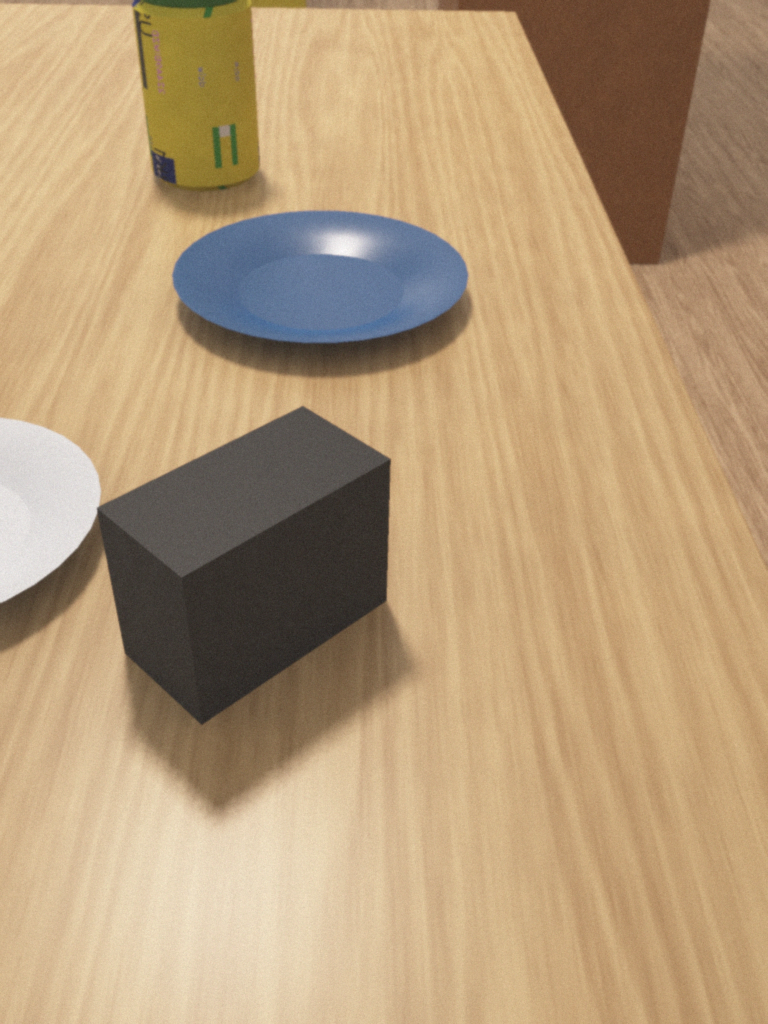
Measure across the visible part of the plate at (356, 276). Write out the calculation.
Real span ≈ 18.4 cm
Edges: (172, 276), (467, 276)
Span in the image = 467 - 172 = 295 px
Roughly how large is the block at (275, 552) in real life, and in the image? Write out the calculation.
Real span ≈ 11.9 cm
Edges: (120, 630), (389, 496)
Span in the image = √((389 - 120)² + (630 - 496)²) = 301 px
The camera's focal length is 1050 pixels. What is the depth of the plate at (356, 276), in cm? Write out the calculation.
Depth = focal length × real span / span in the image = 1050 × 18.4 / 295 = 65.5 cm
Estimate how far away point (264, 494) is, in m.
0.39
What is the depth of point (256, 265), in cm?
69.7
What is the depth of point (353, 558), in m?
0.42
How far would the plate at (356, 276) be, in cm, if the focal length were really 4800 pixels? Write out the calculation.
Depth = focal length × real span / span in the image = 4800 × 18.4 / 295 = 299.4 cm
